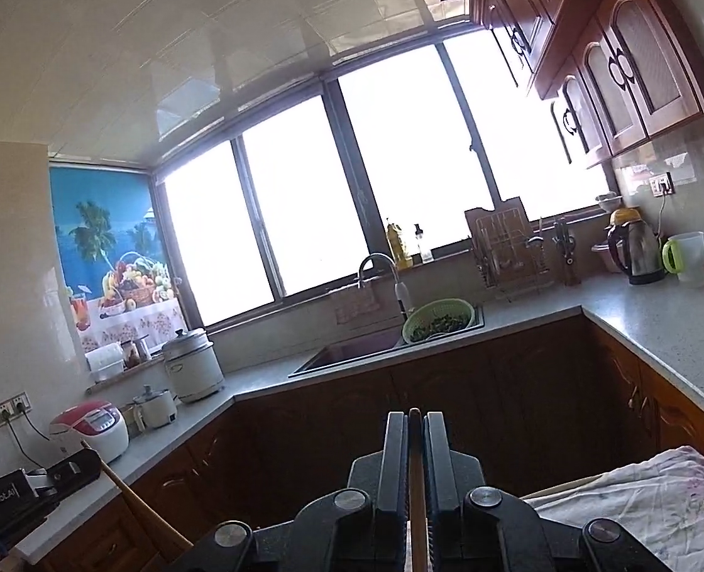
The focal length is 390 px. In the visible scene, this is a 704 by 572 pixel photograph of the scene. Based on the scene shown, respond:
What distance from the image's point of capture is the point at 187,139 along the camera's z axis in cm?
232.8

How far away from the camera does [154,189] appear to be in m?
2.411

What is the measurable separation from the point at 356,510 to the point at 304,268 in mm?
2212

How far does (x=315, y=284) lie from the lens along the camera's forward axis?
2.247 meters

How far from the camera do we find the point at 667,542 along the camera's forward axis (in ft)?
0.802

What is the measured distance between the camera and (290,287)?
90.44 inches

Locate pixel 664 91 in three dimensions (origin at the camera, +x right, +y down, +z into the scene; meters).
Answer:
(0.725, -0.510, 0.625)

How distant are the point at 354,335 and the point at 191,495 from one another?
43.80 inches

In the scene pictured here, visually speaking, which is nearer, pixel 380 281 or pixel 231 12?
pixel 231 12

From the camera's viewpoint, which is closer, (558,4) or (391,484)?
(391,484)

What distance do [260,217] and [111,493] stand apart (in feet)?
5.736

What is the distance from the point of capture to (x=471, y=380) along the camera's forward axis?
1268 millimetres

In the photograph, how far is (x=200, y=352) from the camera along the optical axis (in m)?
1.735

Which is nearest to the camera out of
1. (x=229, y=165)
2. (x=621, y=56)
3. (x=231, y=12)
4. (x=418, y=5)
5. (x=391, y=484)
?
(x=391, y=484)

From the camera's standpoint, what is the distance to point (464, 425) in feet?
4.245

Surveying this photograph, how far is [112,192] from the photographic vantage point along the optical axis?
6.691 feet

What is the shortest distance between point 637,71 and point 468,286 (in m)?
1.211

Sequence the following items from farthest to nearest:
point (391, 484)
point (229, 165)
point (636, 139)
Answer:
1. point (229, 165)
2. point (636, 139)
3. point (391, 484)

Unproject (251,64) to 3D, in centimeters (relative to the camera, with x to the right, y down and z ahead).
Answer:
(-55.9, -115.5, 174.3)

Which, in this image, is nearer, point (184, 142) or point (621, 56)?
point (621, 56)

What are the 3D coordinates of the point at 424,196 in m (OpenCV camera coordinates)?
(0.374, -0.479, 1.994)

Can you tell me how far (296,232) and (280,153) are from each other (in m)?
0.500

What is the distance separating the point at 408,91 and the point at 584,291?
1.425 metres
